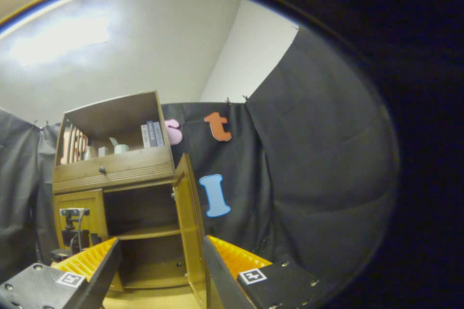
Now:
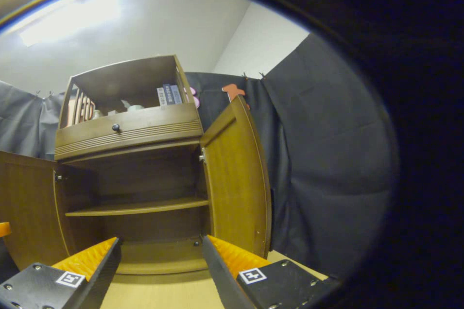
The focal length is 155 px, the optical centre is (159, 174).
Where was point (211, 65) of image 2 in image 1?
[198, 92]
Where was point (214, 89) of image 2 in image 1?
[197, 120]
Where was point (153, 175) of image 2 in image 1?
[139, 205]
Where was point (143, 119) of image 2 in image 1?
[124, 162]
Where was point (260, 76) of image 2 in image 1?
[243, 99]
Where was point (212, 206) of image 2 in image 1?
[182, 236]
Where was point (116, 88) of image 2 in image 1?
[105, 124]
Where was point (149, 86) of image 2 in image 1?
[135, 122]
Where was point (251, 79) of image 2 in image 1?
[234, 104]
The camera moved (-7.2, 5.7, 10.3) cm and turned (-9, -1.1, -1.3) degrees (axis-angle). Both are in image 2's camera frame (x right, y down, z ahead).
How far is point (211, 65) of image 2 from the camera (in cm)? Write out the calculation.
Same point in image 1: (198, 92)
Lens distortion: too large to triangulate
Depth by eye: about 183.3 cm
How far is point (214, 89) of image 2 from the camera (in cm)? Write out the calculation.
Same point in image 1: (197, 120)
Lens distortion: too large to triangulate
Depth by eye: about 91.9 cm
